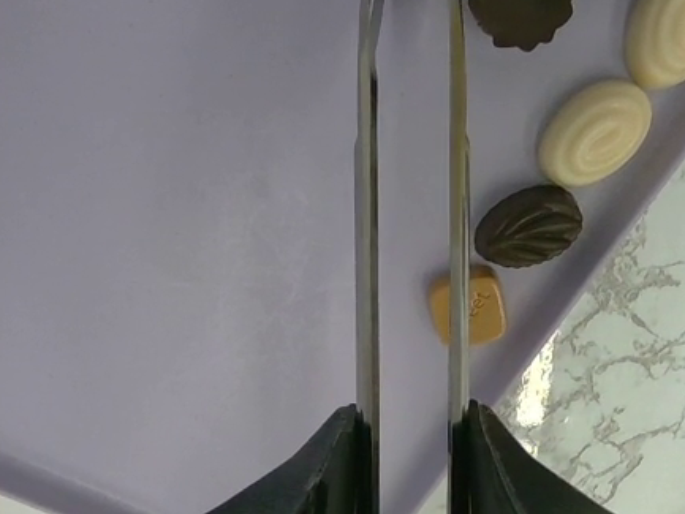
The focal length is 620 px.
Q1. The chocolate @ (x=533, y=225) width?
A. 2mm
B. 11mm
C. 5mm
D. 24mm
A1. D. 24mm

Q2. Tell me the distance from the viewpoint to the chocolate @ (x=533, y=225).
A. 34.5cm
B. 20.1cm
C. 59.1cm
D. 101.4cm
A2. B. 20.1cm

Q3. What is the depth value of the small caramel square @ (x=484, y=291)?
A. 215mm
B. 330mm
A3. A. 215mm

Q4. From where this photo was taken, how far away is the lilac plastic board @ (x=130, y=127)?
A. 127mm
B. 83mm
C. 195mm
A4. C. 195mm

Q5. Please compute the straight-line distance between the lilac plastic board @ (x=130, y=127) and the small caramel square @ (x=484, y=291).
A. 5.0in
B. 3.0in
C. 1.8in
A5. A. 5.0in

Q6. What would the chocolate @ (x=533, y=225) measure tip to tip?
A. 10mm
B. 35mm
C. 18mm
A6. B. 35mm

